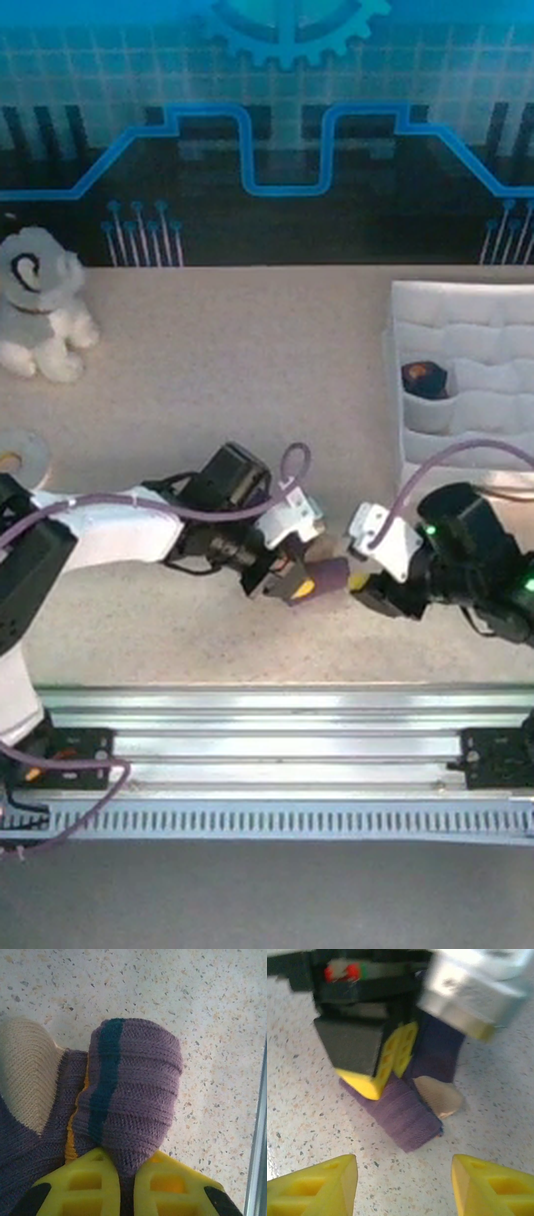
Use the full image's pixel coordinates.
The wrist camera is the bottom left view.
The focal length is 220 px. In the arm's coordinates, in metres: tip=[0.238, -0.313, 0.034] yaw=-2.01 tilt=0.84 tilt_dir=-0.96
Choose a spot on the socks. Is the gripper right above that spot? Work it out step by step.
Socks: pixel (129, 1099)
Where the gripper would land: (104, 1156)
Offset right in the image ≈ -0.010 m (measured in the arm's xy plane; from this camera angle, the point appears right of the landing spot)
Offset up in the image ≈ 0.023 m
Image right, in the arm's axes = (cos(yaw), sin(yaw)) = (cos(-2.01), sin(-2.01)) = (-0.425, -0.905)
Image up, in the arm's axes = (-sin(yaw), cos(yaw)) = (0.905, -0.425)
Move = offset right × image right + offset up × image up = -0.010 × (-0.425, -0.905) + 0.023 × (0.905, -0.425) = (0.025, -0.001) m
Target = tip + move = (0.238, -0.313) + (0.025, -0.001) = (0.263, -0.314) m
Distance to move = √(0.025² + (-0.001)²) = 0.025 m
Lined up (within 0.02 m)? 0.025 ≥ 0.02, so no
